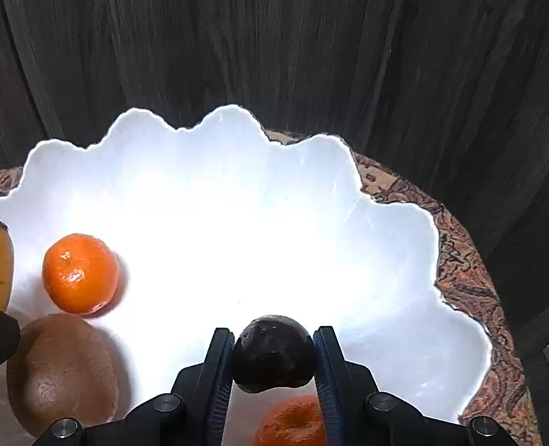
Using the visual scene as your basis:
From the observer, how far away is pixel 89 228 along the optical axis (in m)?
0.19

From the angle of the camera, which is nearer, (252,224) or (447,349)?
(447,349)

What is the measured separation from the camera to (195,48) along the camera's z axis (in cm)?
33.5

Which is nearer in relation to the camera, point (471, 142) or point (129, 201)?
point (129, 201)

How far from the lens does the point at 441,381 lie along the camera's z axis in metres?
0.12

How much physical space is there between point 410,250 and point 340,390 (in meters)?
0.09

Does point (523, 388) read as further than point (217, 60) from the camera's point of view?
No

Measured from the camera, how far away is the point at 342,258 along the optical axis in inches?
6.83

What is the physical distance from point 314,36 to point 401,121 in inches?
6.18

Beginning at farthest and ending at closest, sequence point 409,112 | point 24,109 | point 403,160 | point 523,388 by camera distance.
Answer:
point 403,160 > point 409,112 > point 24,109 > point 523,388

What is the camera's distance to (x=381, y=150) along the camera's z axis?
48.4cm

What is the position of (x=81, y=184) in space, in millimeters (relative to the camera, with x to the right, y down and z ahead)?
(-119, -26, 191)

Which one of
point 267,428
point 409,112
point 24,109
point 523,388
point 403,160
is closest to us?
point 267,428

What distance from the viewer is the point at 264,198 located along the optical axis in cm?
19.7

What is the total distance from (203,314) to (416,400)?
0.390 ft

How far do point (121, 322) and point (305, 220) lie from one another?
11.9 centimetres

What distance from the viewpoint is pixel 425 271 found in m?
0.14

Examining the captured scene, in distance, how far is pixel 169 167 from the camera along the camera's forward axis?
0.664ft

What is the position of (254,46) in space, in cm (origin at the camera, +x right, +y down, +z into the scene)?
(-2.2, -20.0, 35.6)

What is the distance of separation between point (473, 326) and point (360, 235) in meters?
0.07

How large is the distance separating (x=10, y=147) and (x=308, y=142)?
14.69 inches

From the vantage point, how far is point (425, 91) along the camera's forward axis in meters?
0.36

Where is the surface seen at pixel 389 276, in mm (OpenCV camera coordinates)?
(54, 25, 155)
